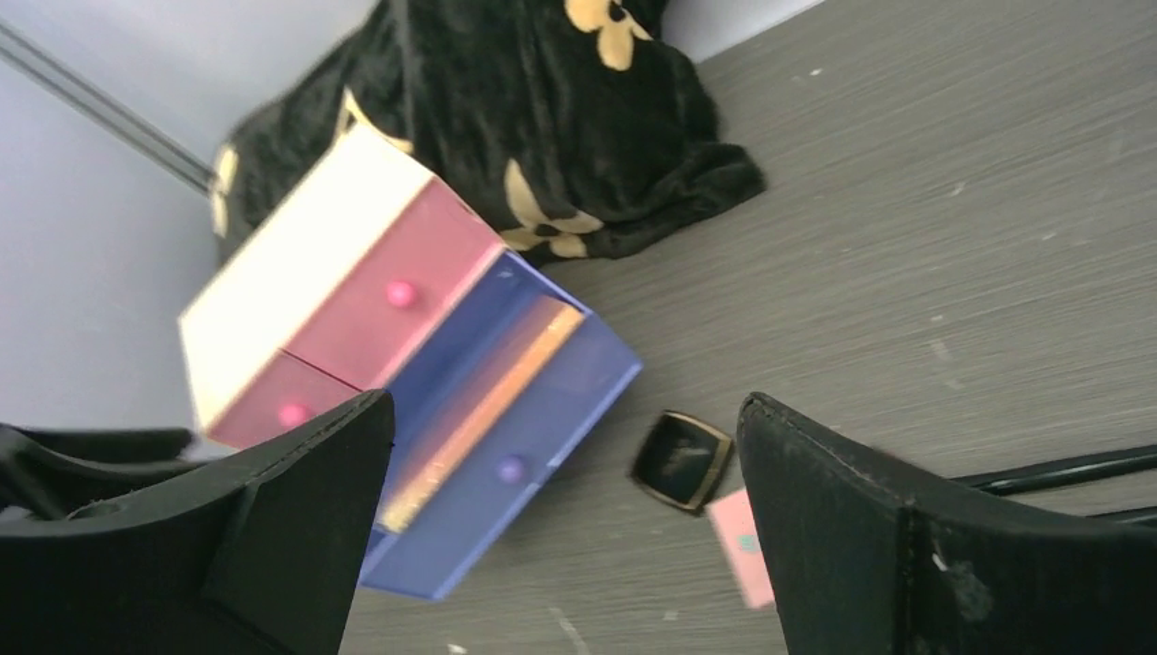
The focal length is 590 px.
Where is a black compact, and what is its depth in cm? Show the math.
Pixel: (685, 453)
Opposite edges: (663, 500), (702, 422)
Size in pixels = √((702 − 663)² + (500 − 422)²) = 87 px
Real size ≈ 6.4 cm
Depth = focal length × real size / size in pixels = 590 × 6.4 / 87 = 43.4 cm
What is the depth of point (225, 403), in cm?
38.2
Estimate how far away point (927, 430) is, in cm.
37.6
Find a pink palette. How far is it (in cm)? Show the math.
Pixel: (729, 512)
Opposite edges: (725, 497), (767, 603)
Size in pixels = √((767 − 725)² + (603 − 497)²) = 114 px
Real size ≈ 7.1 cm
Depth = focal length × real size / size in pixels = 590 × 7.1 / 114 = 36.7 cm
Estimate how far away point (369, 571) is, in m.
0.360
